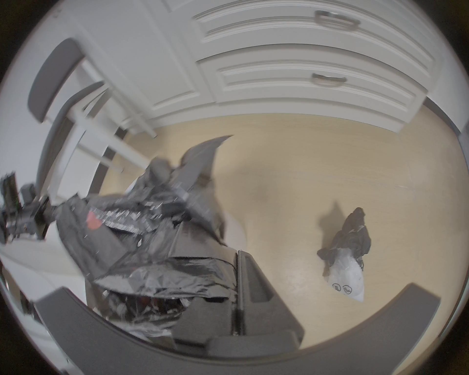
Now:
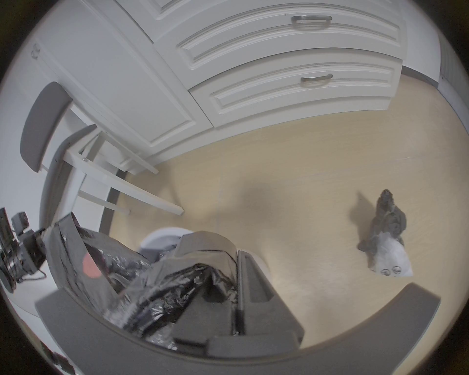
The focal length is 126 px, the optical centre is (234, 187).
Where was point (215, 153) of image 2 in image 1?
[213, 128]
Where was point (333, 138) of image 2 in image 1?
[330, 142]
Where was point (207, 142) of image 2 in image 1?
[207, 116]
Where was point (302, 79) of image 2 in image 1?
[313, 75]
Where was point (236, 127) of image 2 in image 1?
[238, 107]
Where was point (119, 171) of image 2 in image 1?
[118, 130]
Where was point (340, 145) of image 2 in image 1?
[335, 152]
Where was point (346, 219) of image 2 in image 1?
[315, 223]
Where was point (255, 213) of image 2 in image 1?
[232, 193]
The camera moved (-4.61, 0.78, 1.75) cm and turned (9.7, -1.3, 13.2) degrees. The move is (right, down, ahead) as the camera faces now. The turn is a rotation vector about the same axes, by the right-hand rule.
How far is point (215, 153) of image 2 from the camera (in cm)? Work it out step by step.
Match in image 1: (213, 128)
Lens distortion: small
Corrected for the turn = (213, 128) rotated by (-9.7, 1.3, -13.2) degrees = (207, 158)
Disparity in x = 207 - 215 = -8 px, too small to triangulate
Depth by eye ≈ 53.7 cm
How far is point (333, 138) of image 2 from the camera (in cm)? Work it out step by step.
Match in image 1: (330, 142)
Lens distortion: too large to triangulate
Depth by eye ≈ 34.9 cm
